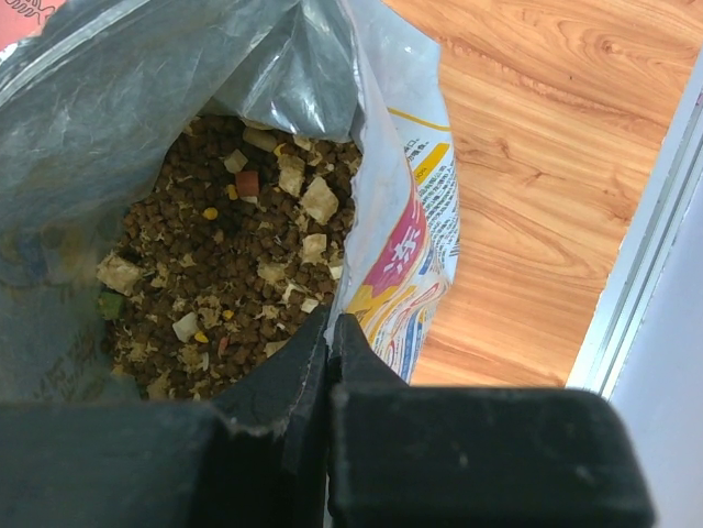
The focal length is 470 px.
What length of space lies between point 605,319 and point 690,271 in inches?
3.86

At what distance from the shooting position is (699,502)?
1.281 ft

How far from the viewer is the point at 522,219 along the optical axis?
16.47 inches

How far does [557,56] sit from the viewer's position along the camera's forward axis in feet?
1.311

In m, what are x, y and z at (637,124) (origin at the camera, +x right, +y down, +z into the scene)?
(0.256, -0.124, 0.417)

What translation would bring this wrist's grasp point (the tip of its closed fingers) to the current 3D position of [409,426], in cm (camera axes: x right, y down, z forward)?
(1.0, -0.6, -11.7)

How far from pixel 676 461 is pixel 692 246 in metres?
0.205

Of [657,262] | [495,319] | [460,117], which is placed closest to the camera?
[460,117]

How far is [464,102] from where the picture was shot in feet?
1.302

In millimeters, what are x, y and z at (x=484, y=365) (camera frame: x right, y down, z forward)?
(124, 94, 436)

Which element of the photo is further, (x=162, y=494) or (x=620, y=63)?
(x=620, y=63)

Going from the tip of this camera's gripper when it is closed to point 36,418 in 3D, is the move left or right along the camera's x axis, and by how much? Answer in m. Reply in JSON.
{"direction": "left", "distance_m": 0.017}

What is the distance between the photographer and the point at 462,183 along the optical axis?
0.407 metres

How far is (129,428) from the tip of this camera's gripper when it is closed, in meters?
0.117

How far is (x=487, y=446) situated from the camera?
1.25 inches

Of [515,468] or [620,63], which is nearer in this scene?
[515,468]

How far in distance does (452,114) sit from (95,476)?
405mm

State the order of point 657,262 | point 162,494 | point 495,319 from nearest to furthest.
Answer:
point 162,494 → point 495,319 → point 657,262

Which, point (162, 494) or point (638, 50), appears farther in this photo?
point (638, 50)

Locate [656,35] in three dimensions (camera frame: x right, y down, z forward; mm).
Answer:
(267, -199, 406)

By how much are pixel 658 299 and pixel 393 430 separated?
55.7cm

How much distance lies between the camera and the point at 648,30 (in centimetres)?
40.5

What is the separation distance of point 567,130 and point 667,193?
0.429 feet

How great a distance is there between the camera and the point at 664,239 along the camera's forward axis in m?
0.472

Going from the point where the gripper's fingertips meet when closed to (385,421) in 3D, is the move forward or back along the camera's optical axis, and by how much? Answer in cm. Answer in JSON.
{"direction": "back", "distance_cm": 11.7}

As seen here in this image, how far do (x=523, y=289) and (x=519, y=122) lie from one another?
14.8 cm

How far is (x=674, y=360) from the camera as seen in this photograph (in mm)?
451
